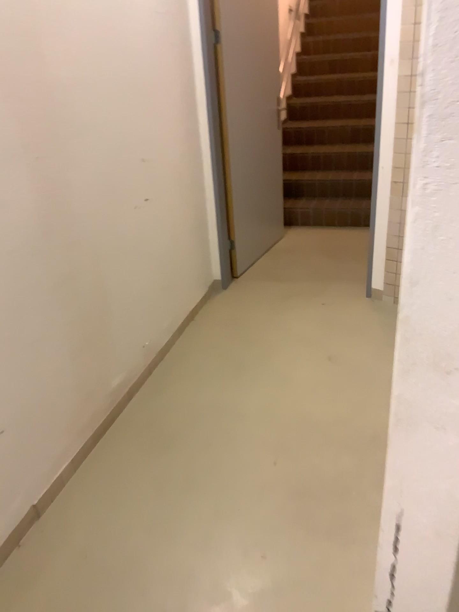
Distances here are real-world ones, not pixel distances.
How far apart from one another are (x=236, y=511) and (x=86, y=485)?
1.91 feet

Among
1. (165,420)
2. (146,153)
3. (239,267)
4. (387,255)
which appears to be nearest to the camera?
(165,420)

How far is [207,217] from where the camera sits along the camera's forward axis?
326 centimetres

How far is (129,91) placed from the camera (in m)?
2.20

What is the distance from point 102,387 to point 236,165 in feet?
6.15

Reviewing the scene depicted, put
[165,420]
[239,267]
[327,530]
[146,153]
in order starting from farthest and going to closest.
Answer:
1. [239,267]
2. [146,153]
3. [165,420]
4. [327,530]

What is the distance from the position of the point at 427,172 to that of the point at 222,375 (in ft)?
6.54

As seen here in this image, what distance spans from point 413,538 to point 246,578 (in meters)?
0.86

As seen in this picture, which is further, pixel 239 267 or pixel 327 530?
pixel 239 267

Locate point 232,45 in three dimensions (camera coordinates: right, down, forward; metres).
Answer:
(0.02, -1.54, 3.10)

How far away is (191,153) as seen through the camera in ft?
9.75

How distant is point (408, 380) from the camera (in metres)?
0.70

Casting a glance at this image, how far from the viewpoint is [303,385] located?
2.37 metres

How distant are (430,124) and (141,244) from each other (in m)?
1.97

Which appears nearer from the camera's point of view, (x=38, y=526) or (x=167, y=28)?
(x=38, y=526)

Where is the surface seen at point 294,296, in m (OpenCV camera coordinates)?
(0.41, -0.02, 3.22)

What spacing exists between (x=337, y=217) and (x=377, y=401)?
2435 mm

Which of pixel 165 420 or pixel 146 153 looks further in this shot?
pixel 146 153

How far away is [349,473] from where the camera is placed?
1.85 meters

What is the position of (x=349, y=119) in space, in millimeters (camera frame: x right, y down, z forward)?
(1083, -1615, 4598)

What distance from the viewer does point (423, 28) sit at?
0.55 m

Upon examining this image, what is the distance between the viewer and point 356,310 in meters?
2.99

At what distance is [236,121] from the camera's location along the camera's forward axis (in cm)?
334
